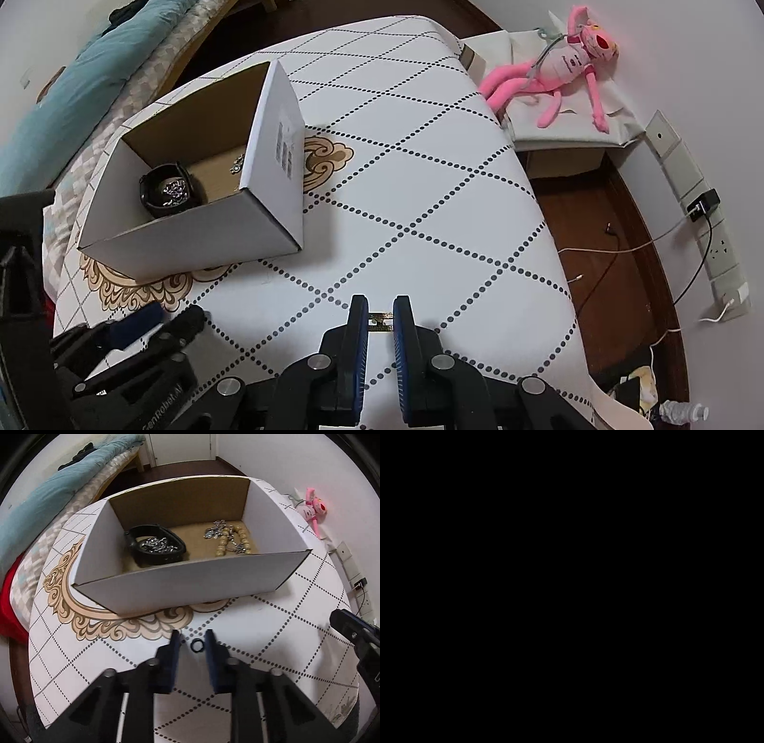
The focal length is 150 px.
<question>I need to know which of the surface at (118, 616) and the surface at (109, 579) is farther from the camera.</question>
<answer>surface at (118, 616)</answer>
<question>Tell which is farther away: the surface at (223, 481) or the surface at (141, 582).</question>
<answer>surface at (223, 481)</answer>
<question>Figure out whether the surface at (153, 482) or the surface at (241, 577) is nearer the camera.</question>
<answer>surface at (241, 577)</answer>
